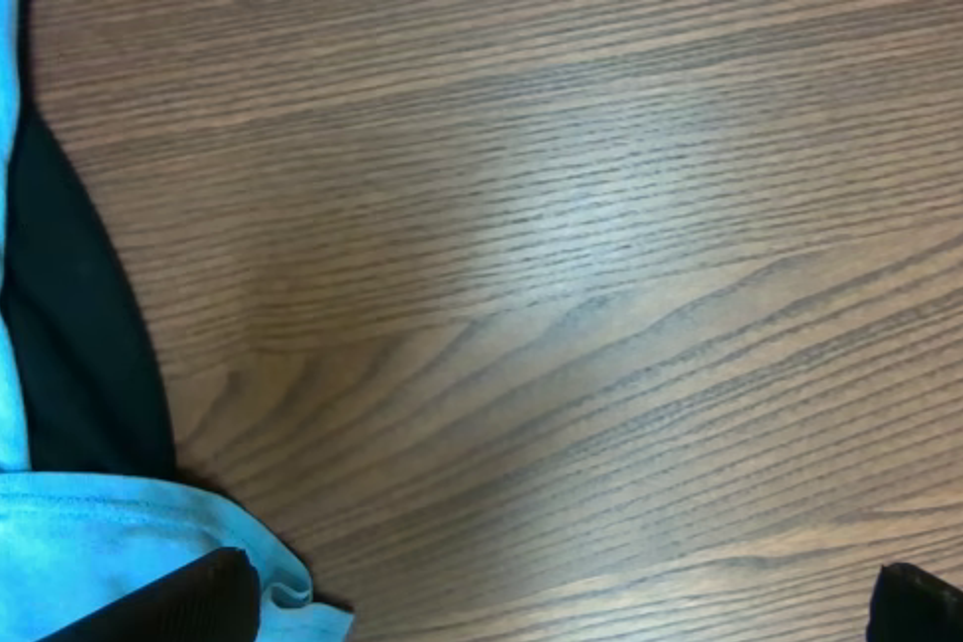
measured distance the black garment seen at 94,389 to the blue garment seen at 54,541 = 2 inches
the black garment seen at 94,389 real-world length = 5 inches
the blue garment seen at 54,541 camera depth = 9 inches
